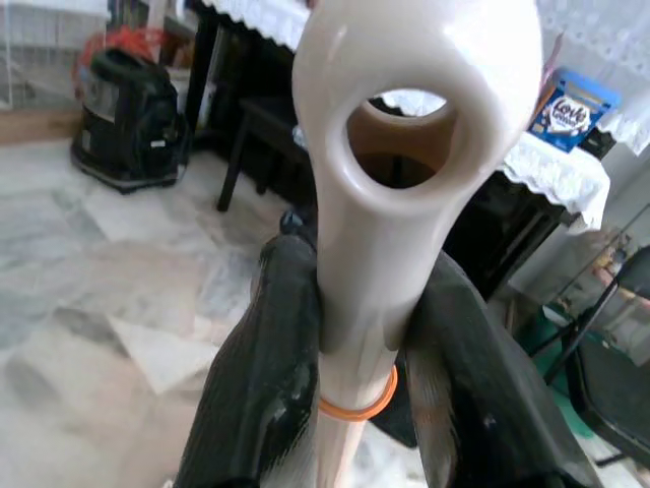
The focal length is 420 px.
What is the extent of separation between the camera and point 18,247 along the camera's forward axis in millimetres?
1062

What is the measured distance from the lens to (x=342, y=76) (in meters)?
0.063

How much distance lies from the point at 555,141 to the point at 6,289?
1439 millimetres

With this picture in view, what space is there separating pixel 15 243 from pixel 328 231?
50.77 inches

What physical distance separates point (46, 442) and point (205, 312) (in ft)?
1.471

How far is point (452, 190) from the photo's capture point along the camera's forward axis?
0.062 metres

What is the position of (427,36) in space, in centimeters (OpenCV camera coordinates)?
(1.4, -2.9, 5.9)

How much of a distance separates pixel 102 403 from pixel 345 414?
943mm

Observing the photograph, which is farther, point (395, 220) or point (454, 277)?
point (454, 277)

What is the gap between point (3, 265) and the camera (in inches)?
39.61

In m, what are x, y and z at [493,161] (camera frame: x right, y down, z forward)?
(0.025, -0.012, 0.063)

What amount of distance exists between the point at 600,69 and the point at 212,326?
1.306 metres

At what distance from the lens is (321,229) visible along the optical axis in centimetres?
7.1

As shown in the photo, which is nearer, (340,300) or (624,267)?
(340,300)

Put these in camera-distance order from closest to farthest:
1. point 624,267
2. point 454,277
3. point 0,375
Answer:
point 454,277 < point 0,375 < point 624,267

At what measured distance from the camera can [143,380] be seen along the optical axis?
92.9cm

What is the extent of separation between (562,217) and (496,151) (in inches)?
47.60

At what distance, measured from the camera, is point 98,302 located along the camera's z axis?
1030 mm

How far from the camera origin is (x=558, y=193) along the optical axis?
3.606 ft

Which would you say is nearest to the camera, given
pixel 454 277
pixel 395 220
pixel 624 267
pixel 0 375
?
pixel 395 220

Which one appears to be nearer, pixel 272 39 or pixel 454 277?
pixel 454 277

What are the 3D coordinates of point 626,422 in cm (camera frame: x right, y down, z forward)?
(62.6, 38.3, 87.6)

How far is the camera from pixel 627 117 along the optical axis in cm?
120.0
